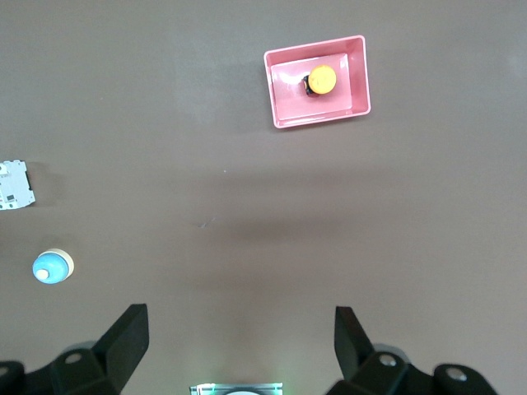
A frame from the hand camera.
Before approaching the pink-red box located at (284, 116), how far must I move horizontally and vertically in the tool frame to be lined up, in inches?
right by 1.8, up by 6.1

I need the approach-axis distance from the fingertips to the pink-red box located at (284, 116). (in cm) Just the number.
39.5

